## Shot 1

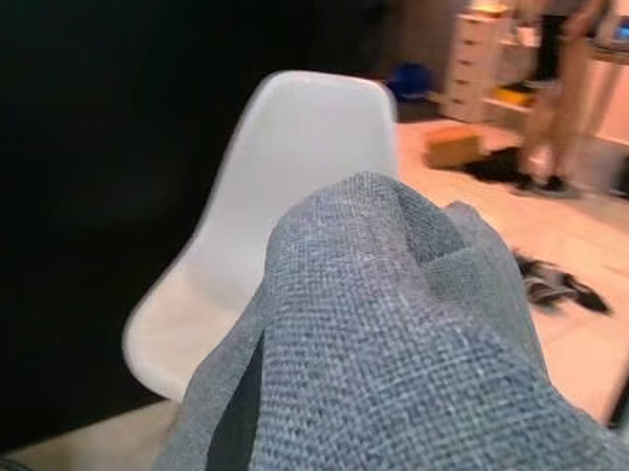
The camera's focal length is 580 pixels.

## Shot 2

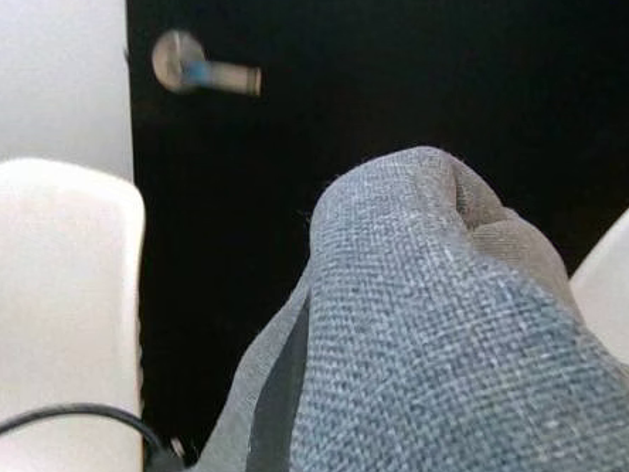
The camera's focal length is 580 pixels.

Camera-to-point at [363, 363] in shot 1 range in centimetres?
Depth: 6.1 cm.
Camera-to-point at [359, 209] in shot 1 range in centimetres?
The point at [359, 209] in shot 1 sits about 8.8 cm away.
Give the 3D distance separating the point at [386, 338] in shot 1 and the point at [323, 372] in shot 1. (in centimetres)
It comes to 0.8 cm.
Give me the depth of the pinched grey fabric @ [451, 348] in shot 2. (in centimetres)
Around 6.3 cm.
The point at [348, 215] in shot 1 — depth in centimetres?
It's about 8.6 cm away.
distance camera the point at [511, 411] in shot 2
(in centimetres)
About 6.3 cm from the camera.
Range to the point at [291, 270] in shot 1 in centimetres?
Roughly 7.8 cm from the viewpoint.
